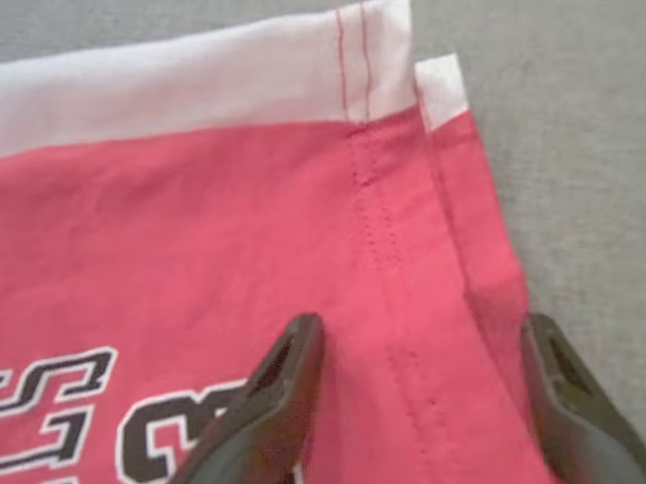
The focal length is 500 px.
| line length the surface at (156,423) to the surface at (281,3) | 14.8 cm |
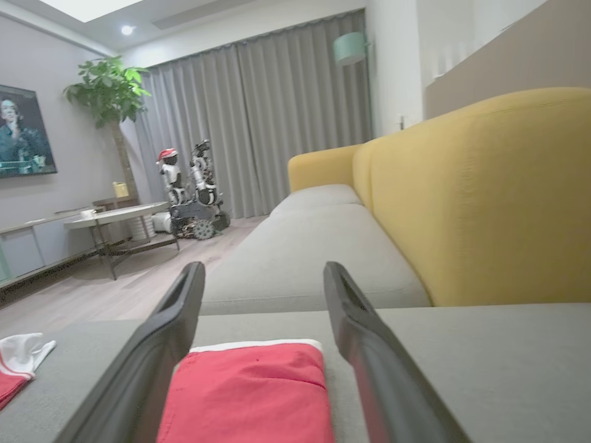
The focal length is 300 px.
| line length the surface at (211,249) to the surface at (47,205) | 152.3 cm |
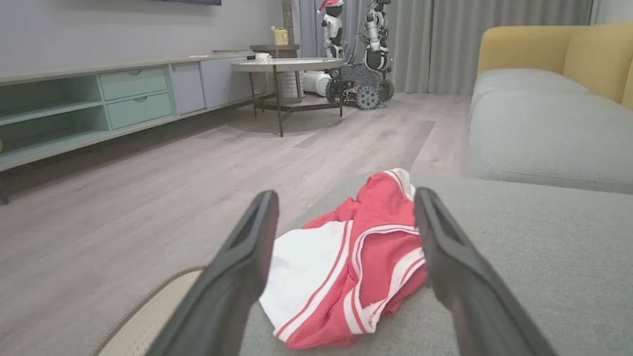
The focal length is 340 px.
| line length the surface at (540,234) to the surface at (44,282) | 120.5 cm |
